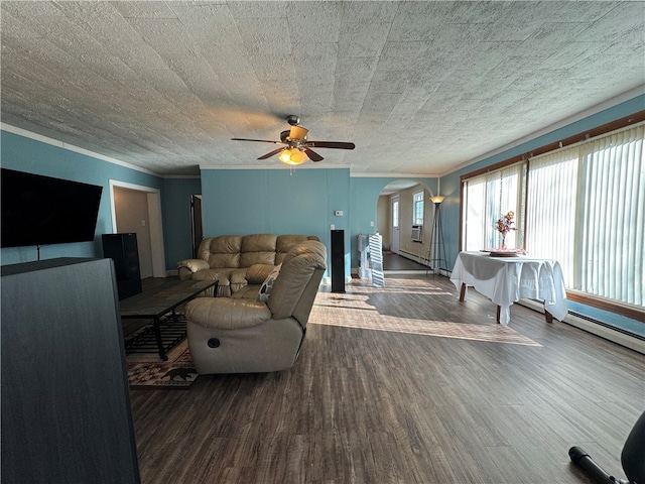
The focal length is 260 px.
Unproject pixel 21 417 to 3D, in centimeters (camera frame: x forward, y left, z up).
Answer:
(50, 57, -34)

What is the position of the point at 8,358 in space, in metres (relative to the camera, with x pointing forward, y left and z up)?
(0.49, 0.58, -0.22)

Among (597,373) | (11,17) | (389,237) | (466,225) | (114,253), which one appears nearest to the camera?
(11,17)

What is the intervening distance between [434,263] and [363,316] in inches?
151

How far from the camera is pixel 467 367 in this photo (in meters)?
2.26

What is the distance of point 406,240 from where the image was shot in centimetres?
877

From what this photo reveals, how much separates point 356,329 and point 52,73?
3557 millimetres

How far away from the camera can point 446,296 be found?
175 inches

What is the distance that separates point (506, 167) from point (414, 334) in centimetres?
318

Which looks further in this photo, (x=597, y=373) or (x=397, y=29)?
(x=597, y=373)

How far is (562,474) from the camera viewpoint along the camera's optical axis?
1.32 m

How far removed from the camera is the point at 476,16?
154cm

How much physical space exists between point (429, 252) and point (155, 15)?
664 centimetres

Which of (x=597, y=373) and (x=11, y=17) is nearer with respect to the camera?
(x=11, y=17)

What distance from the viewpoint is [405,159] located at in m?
5.02

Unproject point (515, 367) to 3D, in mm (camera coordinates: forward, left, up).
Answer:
(2254, -1643, -1068)

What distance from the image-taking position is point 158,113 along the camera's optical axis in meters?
2.80

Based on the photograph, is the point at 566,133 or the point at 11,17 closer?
the point at 11,17

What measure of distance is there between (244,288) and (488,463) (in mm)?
2973

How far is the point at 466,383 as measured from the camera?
204 centimetres

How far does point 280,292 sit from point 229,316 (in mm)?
417

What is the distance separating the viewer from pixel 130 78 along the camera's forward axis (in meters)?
2.12

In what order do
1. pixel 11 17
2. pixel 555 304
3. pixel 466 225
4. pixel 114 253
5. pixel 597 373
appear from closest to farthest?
pixel 11 17, pixel 597 373, pixel 555 304, pixel 114 253, pixel 466 225
